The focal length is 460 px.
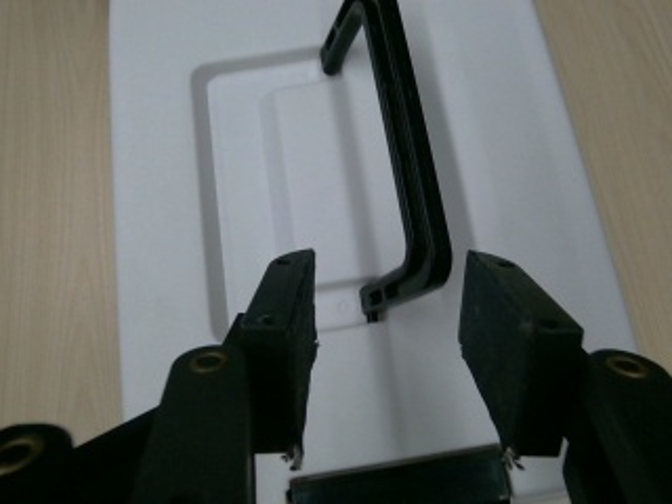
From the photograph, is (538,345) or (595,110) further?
(595,110)

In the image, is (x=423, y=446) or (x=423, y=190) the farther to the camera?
(x=423, y=446)

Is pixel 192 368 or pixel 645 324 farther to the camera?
pixel 645 324

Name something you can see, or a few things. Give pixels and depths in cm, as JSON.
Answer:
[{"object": "handle", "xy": [414, 158], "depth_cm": 10.8}]

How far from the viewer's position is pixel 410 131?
0.107 meters

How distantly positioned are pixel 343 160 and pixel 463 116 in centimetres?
4.8

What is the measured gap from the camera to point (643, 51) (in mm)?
339

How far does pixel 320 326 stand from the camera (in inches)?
6.23

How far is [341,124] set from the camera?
0.174 metres

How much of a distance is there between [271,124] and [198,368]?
0.127 meters

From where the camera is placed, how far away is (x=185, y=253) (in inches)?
6.43

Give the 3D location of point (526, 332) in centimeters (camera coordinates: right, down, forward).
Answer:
(3.0, 1.3, 7.2)

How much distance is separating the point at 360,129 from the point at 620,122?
0.836 feet

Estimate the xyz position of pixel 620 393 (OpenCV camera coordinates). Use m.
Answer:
(0.039, 0.020, 0.062)

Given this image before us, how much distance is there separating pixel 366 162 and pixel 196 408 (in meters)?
0.125

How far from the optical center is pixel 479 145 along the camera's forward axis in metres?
0.168

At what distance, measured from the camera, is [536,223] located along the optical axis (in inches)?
6.35

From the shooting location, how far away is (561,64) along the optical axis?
0.339 m
